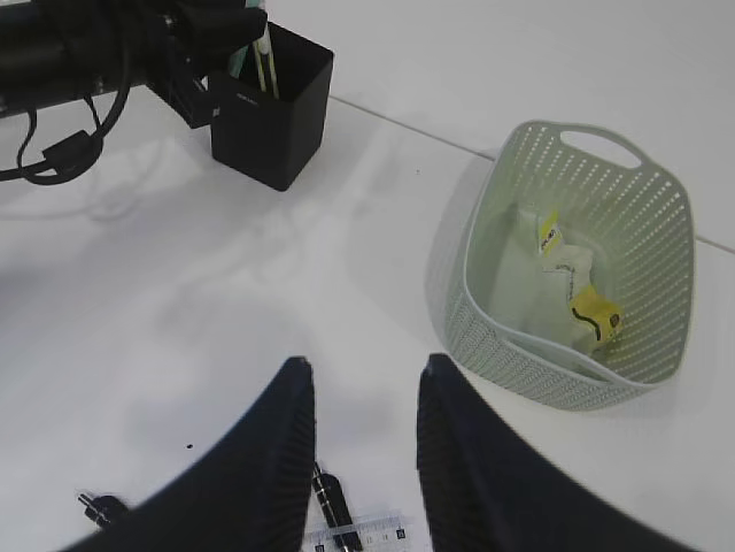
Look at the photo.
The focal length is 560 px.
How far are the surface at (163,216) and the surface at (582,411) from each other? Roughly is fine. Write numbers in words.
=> thirty-five centimetres
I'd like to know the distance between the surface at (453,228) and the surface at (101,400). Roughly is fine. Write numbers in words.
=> thirty centimetres
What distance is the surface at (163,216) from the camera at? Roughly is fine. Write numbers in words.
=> forty-six centimetres
